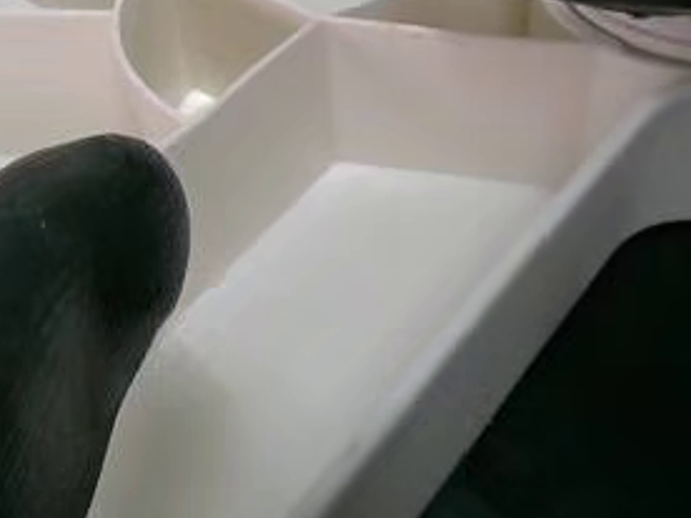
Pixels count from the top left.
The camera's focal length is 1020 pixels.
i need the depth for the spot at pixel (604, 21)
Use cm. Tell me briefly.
The depth of the spot at pixel (604, 21) is 13.3cm.
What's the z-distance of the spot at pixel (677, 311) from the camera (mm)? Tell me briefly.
The range from the camera to the spot at pixel (677, 311) is 151mm.
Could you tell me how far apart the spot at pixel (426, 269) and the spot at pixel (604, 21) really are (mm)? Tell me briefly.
Between the spot at pixel (426, 269) and the spot at pixel (604, 21), the distance is 44mm.
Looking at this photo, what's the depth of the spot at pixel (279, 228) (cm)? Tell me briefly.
Seen from the camera, the spot at pixel (279, 228) lies at a depth of 15.7cm.
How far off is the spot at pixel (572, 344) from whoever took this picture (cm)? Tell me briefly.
The depth of the spot at pixel (572, 344) is 15.0cm.
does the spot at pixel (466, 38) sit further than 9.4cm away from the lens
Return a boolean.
true
